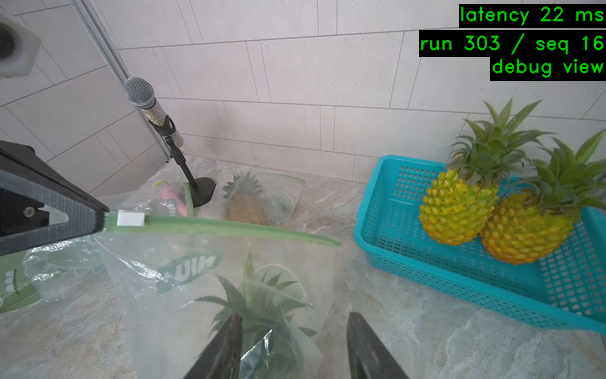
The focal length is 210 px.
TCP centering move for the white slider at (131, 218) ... 11 centimetres to the left, 1 centimetre up
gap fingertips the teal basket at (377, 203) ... 43 centimetres
